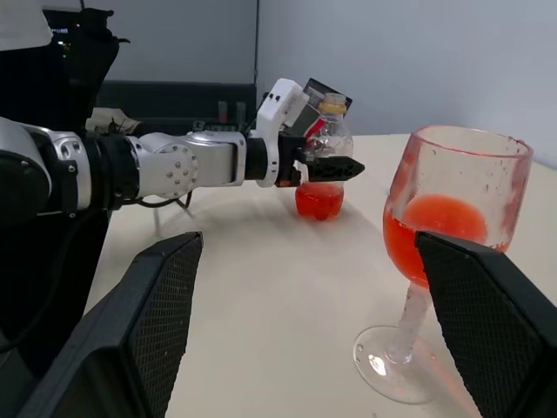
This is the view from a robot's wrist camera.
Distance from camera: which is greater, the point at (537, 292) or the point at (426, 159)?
The point at (426, 159).
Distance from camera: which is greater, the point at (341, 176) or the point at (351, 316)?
The point at (341, 176).
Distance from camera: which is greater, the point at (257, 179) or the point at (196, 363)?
The point at (257, 179).
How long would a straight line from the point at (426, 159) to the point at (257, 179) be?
24.8 cm.
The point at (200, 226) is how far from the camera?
40.9 cm.
